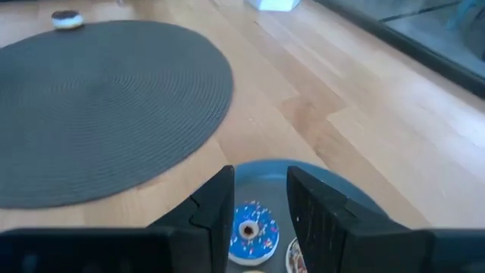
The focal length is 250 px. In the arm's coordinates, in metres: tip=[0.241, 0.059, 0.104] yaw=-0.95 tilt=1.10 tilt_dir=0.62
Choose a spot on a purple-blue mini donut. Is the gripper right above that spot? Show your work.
Purple-blue mini donut: at (250, 231)
Spot straight below the gripper: (256, 252)
Gap right in the image ~ -0.003 m
Gap up in the image ~ 0.016 m
Image right, in the arm's axes = (cos(yaw), sin(yaw)) = (cos(-0.95), sin(-0.95)) = (0.582, -0.813)
Image up, in the arm's axes = (-sin(yaw), cos(yaw)) = (0.813, 0.582)
Move = gap right * image right + gap up * image up = -0.003 * (0.582, -0.813) + 0.016 * (0.813, 0.582) = (0.011, 0.012) m
Target = tip + move = (0.241, 0.059) + (0.011, 0.012) = (0.252, 0.071) m
Length of the move = sqrt(0.011**2 + 0.012**2) = 0.016 m
Lined up (within 0.02 m)? 0.016 < 0.02, so yes
